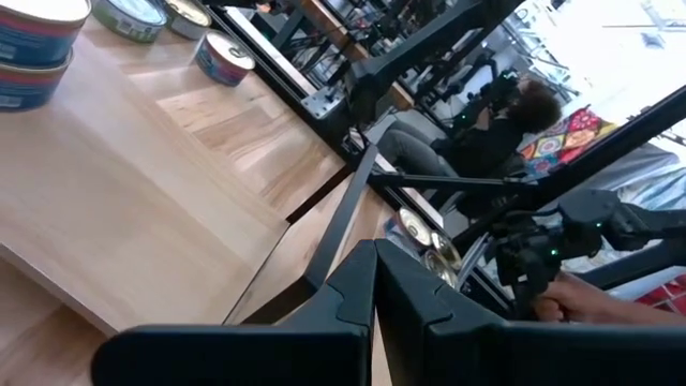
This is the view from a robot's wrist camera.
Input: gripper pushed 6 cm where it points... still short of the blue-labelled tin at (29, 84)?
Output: Yep
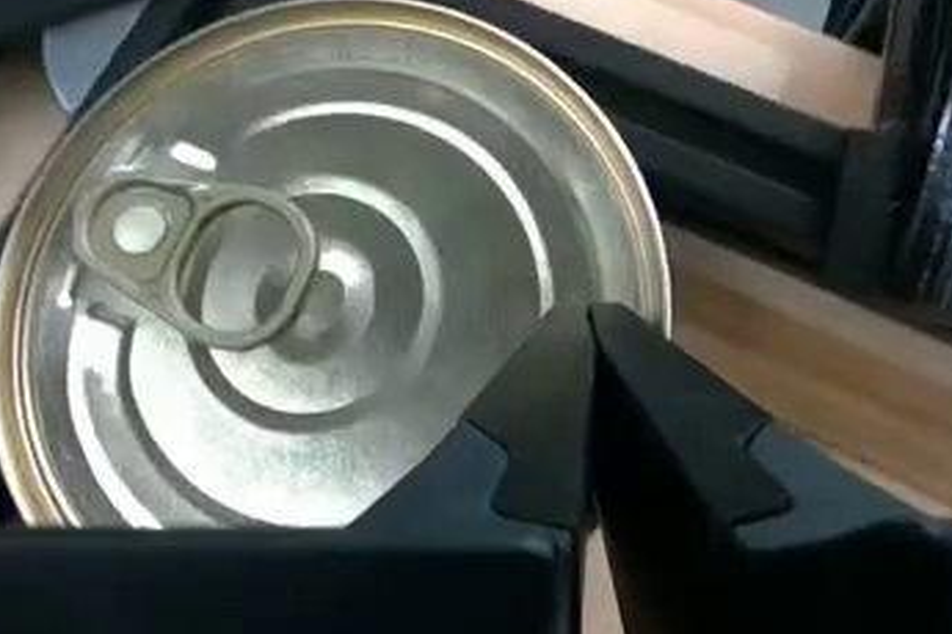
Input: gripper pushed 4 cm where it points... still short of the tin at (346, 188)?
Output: Nope
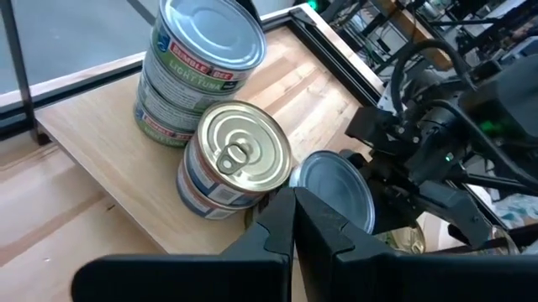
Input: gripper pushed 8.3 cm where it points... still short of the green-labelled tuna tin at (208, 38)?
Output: Yep
